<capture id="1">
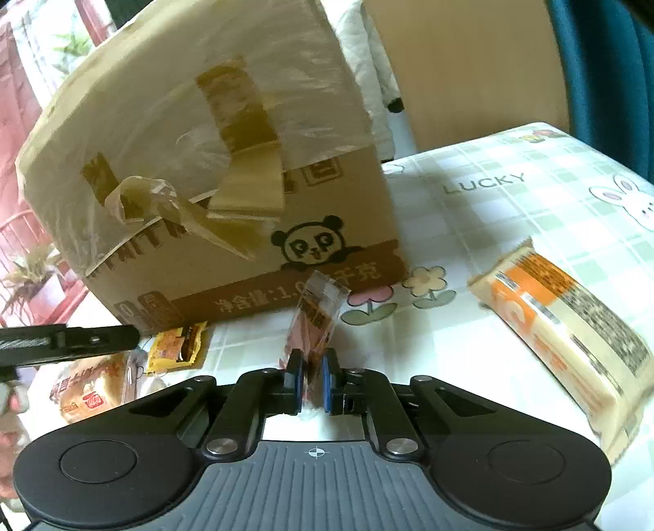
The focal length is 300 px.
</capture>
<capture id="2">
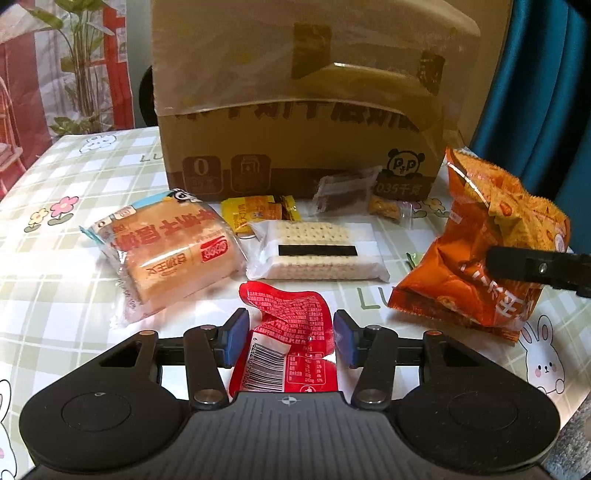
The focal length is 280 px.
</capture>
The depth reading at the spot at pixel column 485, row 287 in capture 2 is 14 centimeters.
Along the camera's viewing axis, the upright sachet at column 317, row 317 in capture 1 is 14 centimeters out.
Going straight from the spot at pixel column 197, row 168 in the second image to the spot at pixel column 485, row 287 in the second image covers 25 centimeters.
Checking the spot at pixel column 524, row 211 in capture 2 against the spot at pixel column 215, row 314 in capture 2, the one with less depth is the spot at pixel column 524, row 211 in capture 2.
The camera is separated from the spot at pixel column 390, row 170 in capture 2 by 27 centimeters.
